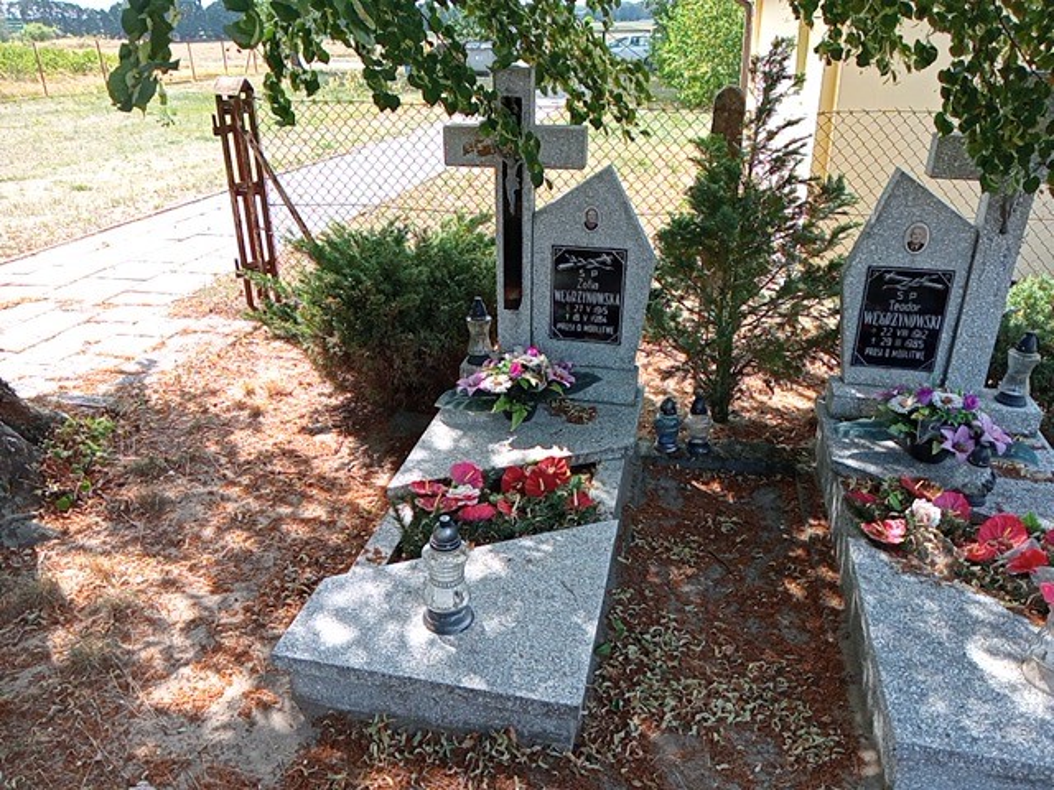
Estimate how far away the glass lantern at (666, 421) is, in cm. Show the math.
Edge pixels: (667, 396), (666, 454)
Actual span ≈ 23.5 cm
Span in pixels = √((667 - 666)² + (454 - 396)²) = 58 px
Focal length ≈ 850 px
Depth = focal length × actual span / span in pixels = 850 × 23.5 / 58 = 344.4 cm
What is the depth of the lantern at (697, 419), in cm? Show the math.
Edge pixels: (698, 392), (698, 455)
Actual span ≈ 25.3 cm
Span in pixels = 455 - 392 = 63 px
Depth = focal length × actual span / span in pixels = 850 × 25.3 / 63 = 341.3 cm
